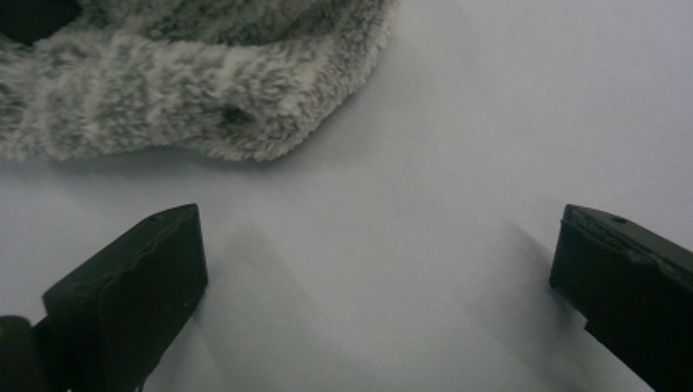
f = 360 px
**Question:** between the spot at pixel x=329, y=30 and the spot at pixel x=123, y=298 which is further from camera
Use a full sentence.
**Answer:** Comparing the spot at pixel x=329, y=30 with the spot at pixel x=123, y=298, the object at greater depth is the spot at pixel x=329, y=30.

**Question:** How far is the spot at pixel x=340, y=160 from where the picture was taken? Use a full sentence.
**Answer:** The camera sees the spot at pixel x=340, y=160 at a depth of 11.3 cm.

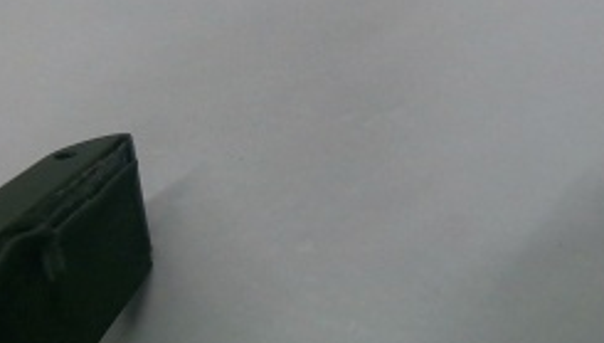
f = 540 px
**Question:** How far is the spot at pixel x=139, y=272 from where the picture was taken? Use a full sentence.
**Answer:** The camera sees the spot at pixel x=139, y=272 at a depth of 9.7 cm.

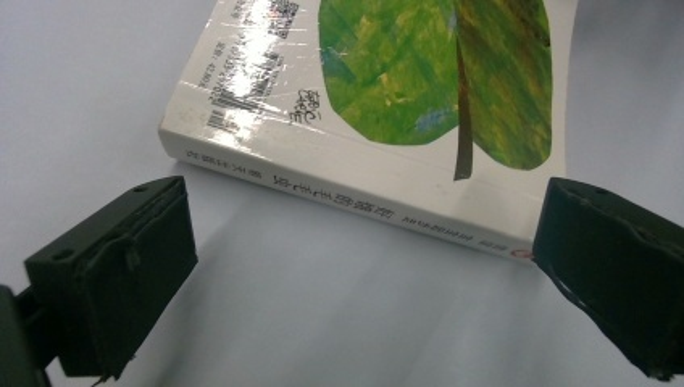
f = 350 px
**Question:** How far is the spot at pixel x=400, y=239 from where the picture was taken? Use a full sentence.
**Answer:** The camera sees the spot at pixel x=400, y=239 at a depth of 11.8 cm.

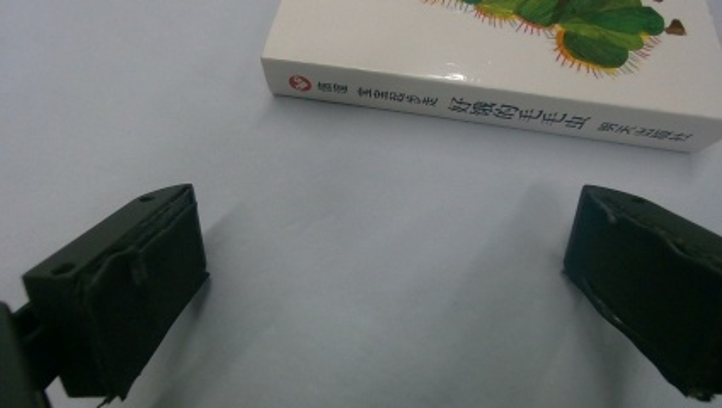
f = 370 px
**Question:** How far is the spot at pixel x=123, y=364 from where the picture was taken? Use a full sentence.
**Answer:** The camera sees the spot at pixel x=123, y=364 at a depth of 6.1 cm.

